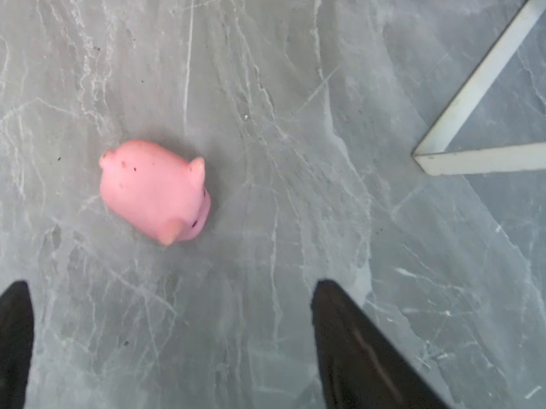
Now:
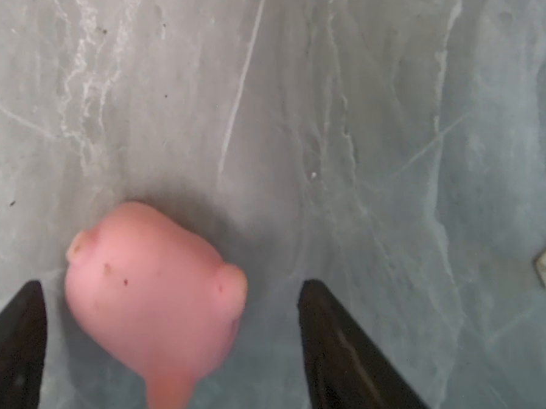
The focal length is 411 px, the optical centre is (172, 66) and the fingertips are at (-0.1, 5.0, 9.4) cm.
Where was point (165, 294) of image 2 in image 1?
[159, 175]
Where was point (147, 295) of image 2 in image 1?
[149, 176]
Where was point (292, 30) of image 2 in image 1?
[213, 31]
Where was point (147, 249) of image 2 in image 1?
[144, 153]
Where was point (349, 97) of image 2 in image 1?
[259, 65]
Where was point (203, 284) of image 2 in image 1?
[181, 169]
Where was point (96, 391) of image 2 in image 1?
[130, 273]
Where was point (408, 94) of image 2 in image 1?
[297, 58]
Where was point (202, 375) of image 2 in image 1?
[189, 222]
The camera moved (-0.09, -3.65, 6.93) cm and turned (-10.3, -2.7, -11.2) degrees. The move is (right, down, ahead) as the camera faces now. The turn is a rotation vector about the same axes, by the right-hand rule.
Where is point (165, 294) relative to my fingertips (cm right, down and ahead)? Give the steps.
In image 1: (159, 175)
Lens distortion: small
Without the rotation = (159, 175) rotated by (10.3, 2.7, 11.2) degrees = (165, 97)
Parallax in y = 97 - 294 = -197 px
Pixels from centre = 97 - 66 = 31 px
Depth = (focal length × move down - pixels from centre × move ahead) / parallax = (411 × (-3.65) - 31 × 6.93) / (-197) = (-1500.15 - 214.83) / (-197) = -1714.98 / (-197) = 8.7 cm
Right of the camera ≈ -0.1 cm
Down from the camera ≈ 4.6 cm
From the fingertips = (right, down, depth) - fingertips = (-0.1, 4.6, 8.7) - (-0.1, 5.0, 9.4) = (0.0, -0.4, -0.7) cm
Is that point where the fingertips would close? yes
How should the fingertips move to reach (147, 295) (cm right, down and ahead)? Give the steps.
In image 1: (149, 176)
Lens distortion: small
Without the rotation = (149, 176) rotated by (10.3, 2.7, 11.2) degrees = (156, 96)
Parallax in y = 96 - 295 = -199 px
Pixels from centre = 96 - 66 = 30 px
Depth = (focal length × move down - pixels from centre × move ahead) / parallax = (411 × (-3.65) - 30 × 6.93) / (-199) = (-1500.15 - 207.9) / (-199) = -1708.05 / (-199) = 8.6 cm
Right of the camera ≈ -0.5 cm
Down from the camera ≈ 4.5 cm
From the fingertips = (right, down, depth) - fingertips = (-0.5, 4.5, 8.6) - (-0.1, 5.0, 9.4) = (-0.4, -0.5, -0.8) cm
Is that point where the fingertips would close? yes
